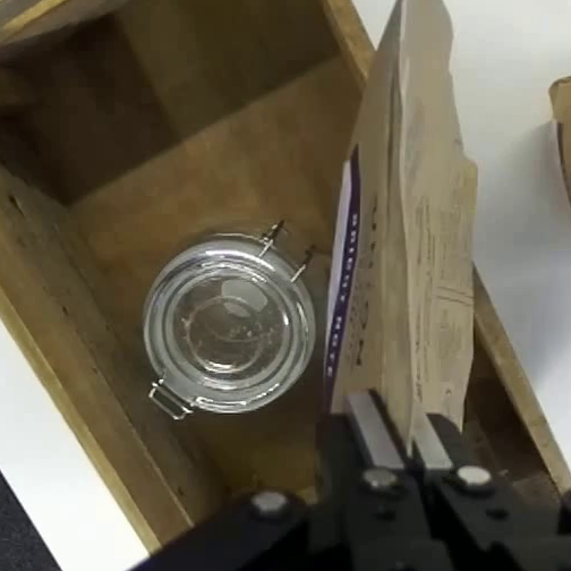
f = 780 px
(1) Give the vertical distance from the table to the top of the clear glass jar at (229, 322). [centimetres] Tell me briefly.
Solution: Its top is 10.5 cm up.
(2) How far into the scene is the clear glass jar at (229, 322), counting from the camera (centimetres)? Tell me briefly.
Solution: Estimated at 41.6 cm.
